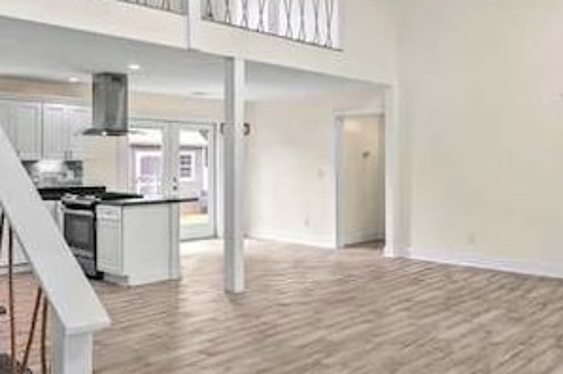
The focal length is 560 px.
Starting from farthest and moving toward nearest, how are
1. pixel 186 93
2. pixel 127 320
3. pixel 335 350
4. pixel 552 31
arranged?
pixel 186 93 > pixel 552 31 > pixel 127 320 > pixel 335 350

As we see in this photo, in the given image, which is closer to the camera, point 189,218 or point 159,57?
point 159,57

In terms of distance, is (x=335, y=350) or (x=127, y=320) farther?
(x=127, y=320)

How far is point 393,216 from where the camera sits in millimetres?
7724

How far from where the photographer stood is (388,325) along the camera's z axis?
4525 mm

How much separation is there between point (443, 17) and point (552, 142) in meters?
2.13

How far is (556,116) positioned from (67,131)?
6.10 meters

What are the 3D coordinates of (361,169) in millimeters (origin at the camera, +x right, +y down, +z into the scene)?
(1328, -307, 9255)

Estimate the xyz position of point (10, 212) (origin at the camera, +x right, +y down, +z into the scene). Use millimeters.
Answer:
(-719, 65, 1509)

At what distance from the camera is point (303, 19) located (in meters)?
6.23

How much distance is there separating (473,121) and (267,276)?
3195mm

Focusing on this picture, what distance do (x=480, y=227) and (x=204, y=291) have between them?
3531mm

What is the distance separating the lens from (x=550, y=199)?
6.42 meters

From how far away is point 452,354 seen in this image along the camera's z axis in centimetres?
384

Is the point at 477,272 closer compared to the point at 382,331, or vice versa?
the point at 382,331

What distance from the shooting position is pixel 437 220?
7.41m

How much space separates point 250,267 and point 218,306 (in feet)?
6.52

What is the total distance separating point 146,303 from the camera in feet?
17.3

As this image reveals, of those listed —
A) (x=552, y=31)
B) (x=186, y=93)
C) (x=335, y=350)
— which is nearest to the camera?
(x=335, y=350)

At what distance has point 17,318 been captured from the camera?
4.74 m

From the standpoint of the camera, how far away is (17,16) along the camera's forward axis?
3915 mm

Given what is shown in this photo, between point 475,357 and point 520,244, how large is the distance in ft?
10.9

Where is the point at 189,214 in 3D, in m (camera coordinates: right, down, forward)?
(-1.55, 0.45, 9.65)
